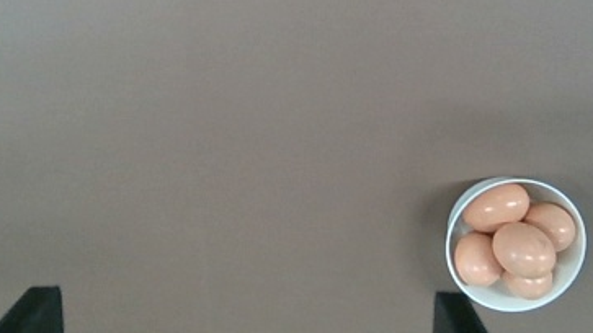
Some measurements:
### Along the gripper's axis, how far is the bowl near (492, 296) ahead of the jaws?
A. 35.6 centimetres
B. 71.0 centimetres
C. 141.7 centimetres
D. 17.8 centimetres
A

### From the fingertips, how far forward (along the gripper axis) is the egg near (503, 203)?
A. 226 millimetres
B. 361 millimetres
B

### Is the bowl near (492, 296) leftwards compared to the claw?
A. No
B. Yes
A

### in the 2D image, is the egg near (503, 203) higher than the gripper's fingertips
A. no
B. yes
B

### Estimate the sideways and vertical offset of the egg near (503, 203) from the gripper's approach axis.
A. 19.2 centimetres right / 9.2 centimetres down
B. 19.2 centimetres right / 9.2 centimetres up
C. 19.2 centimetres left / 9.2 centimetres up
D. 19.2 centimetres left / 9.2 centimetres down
A

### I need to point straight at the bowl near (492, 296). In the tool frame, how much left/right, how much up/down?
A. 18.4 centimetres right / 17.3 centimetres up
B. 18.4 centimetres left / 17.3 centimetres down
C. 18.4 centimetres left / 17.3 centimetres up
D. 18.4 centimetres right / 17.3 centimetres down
D

